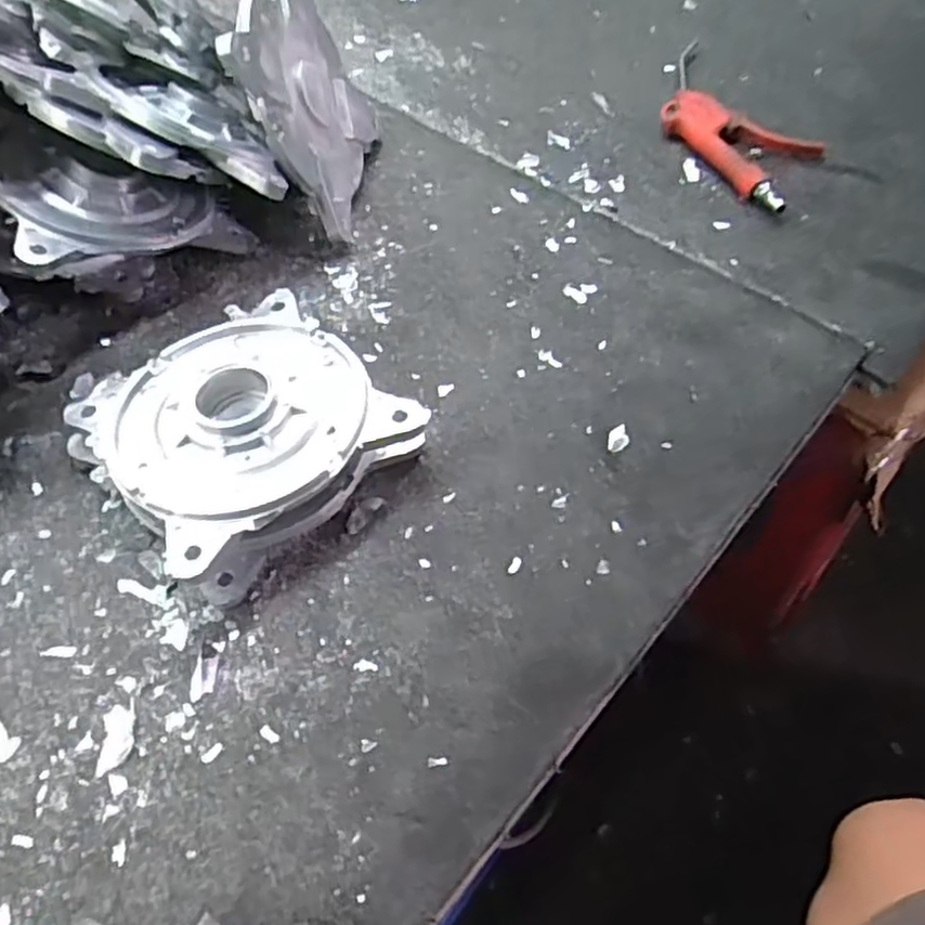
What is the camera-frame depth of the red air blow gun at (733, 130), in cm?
63.7
